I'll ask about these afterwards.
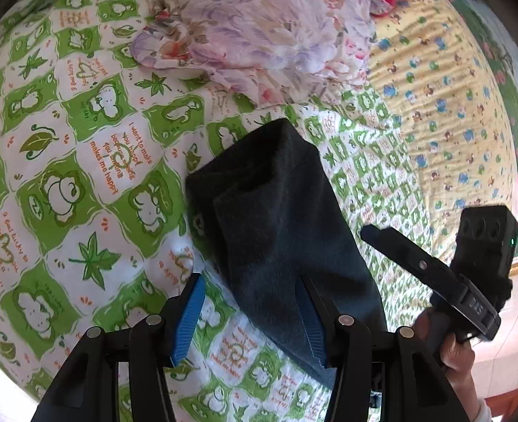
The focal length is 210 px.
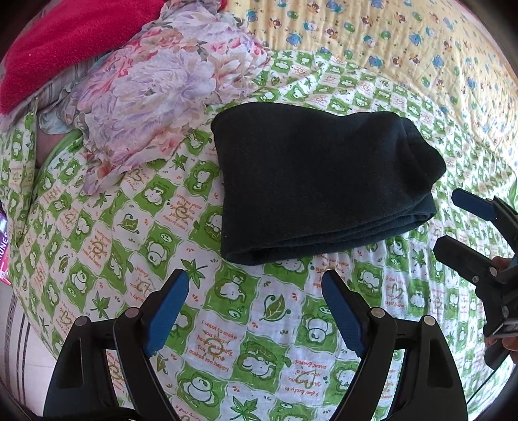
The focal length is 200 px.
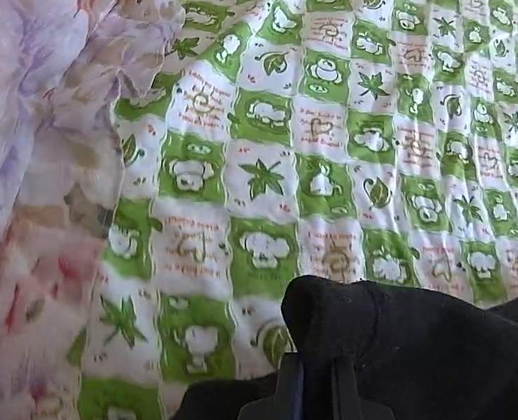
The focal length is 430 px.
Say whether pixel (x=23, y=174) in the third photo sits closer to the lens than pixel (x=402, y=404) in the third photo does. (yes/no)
no

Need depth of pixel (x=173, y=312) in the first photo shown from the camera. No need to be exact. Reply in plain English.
The camera depth at pixel (x=173, y=312) in the first photo shown is 8 centimeters.

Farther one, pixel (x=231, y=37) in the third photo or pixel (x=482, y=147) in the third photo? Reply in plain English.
Between pixel (x=482, y=147) in the third photo and pixel (x=231, y=37) in the third photo, the one that lies farther from the camera is pixel (x=482, y=147) in the third photo.

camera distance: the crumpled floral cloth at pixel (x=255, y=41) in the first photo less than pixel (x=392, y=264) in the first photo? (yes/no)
yes

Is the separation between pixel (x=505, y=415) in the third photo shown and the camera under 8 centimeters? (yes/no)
no

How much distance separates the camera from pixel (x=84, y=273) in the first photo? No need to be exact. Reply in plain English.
In camera coordinates, pixel (x=84, y=273) in the first photo has a depth of 8 centimeters.

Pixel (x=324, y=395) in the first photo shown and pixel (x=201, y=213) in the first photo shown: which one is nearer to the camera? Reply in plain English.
Depth-wise, of pixel (x=324, y=395) in the first photo shown and pixel (x=201, y=213) in the first photo shown, the nearer is pixel (x=201, y=213) in the first photo shown.

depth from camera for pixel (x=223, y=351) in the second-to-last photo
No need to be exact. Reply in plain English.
Pixel (x=223, y=351) in the second-to-last photo has a depth from the camera of 13 centimeters.

